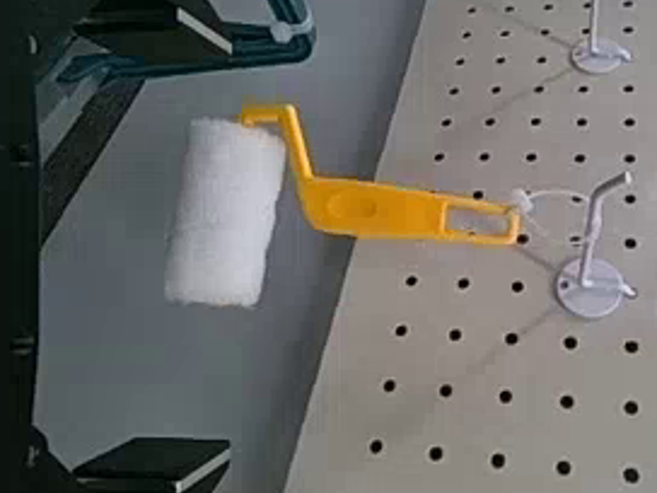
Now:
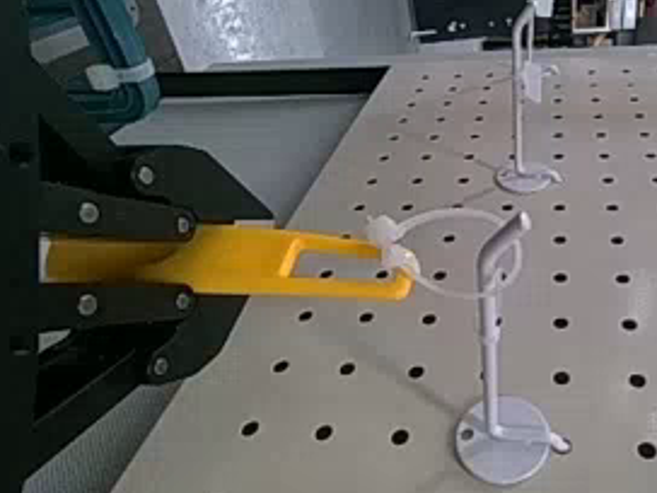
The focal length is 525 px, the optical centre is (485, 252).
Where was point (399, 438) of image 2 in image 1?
[517, 287]
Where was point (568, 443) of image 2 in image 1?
[635, 291]
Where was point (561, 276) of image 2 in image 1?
[630, 158]
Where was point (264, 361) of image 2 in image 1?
hidden
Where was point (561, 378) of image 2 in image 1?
[630, 243]
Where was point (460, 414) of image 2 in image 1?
[558, 271]
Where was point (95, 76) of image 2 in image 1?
[276, 32]
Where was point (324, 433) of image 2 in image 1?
[464, 284]
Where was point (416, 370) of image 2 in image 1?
[522, 238]
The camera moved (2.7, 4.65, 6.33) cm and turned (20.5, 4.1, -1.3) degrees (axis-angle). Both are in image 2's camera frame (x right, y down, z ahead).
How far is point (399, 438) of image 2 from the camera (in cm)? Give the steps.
In image 1: (517, 287)
Lens distortion: small
Without the rotation = (517, 287) rotated by (-20.5, -4.1, 1.3) degrees = (477, 489)
Shift in x = 477 - 399 = 78 px
Pixels from centre = 477 - 485 = -8 px
Depth = (focal length * move right - pixels from centre * move ahead) / shift = (525 * 2.7 - (-8) * 6.33) / 78 = (1417.5 - (-50.64)) / 78 = 1468.14 / 78 = 18.8 cm
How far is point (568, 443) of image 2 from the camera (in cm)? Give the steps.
In image 1: (635, 291)
Lens distortion: small
Without the rotation = (635, 291) rotated by (-20.5, -4.1, 1.3) degrees = (604, 495)
Shift in y = 495 - 443 = 52 px
Pixels from centre = 495 - 252 = 243 px
Depth = (focal length * move down - pixels from centre * move ahead) / shift = (525 * 4.65 - 243 * 6.33) / 52 = (2441.25 - 1538.19) / 52 = 903.06 / 52 = 17.4 cm
